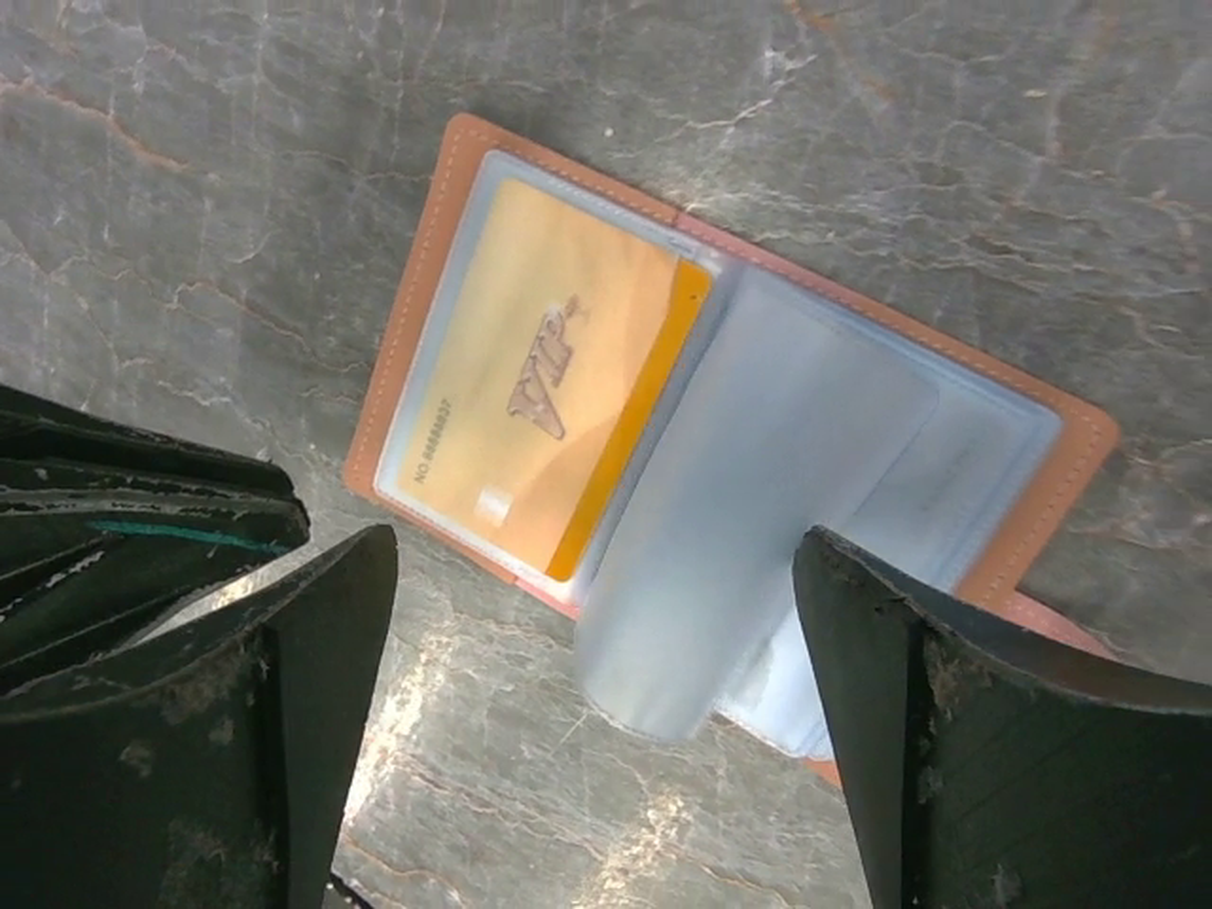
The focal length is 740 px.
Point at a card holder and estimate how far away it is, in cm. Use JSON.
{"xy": [805, 406], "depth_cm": 16.1}
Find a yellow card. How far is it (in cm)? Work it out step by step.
Pixel: (574, 313)
Edge pixels: (466, 530), (611, 223)
Size in the image = sqrt((611 - 466)^2 + (530 - 223)^2) = 340 px
Actual size ≈ 8.6 cm
Depth = focal length * actual size / size in the image = 740 * 8.6 / 340 = 18.7 cm
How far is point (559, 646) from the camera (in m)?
0.205
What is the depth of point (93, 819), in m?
0.062
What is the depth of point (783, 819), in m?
0.192
